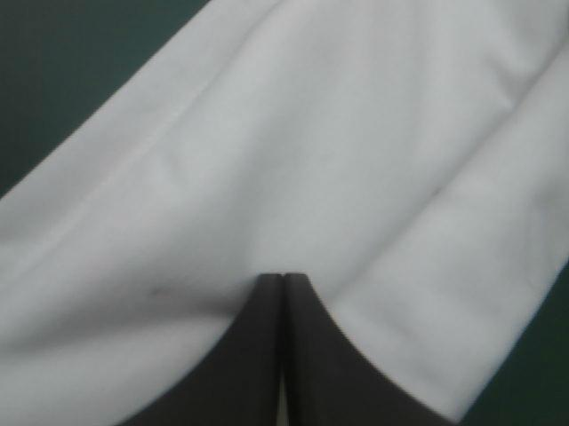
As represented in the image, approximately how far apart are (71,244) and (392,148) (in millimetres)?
91

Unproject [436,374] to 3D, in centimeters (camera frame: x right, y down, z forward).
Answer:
(4.5, 5.3, 12.8)

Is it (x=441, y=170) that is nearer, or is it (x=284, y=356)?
(x=284, y=356)

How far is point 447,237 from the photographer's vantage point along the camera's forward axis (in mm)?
131

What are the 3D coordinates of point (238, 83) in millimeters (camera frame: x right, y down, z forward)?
(-11, -29, 118)

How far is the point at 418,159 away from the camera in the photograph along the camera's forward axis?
0.132m

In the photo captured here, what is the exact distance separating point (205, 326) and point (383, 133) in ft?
0.244

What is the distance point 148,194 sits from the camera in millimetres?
111

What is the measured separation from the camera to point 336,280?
12.5cm

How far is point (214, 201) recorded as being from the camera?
0.114 meters

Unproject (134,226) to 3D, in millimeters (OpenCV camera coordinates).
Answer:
(-36, 9, 109)

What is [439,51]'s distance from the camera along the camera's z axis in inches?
5.37

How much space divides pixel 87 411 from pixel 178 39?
9.7cm

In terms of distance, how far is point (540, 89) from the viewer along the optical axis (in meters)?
0.143

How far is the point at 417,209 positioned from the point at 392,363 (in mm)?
45

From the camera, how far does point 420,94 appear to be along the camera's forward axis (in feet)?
0.441

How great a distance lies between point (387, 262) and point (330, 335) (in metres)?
0.049

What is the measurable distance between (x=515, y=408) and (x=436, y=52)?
11.2 centimetres

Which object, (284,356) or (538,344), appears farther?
(538,344)

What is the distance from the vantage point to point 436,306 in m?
0.129
